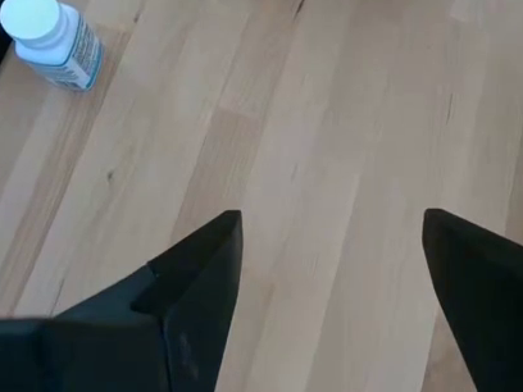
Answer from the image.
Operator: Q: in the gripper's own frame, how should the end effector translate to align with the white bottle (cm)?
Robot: Left 18.5 cm, up 3.8 cm
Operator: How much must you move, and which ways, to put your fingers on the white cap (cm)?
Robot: Left 19.7 cm, up 5.3 cm, forward 21.4 cm
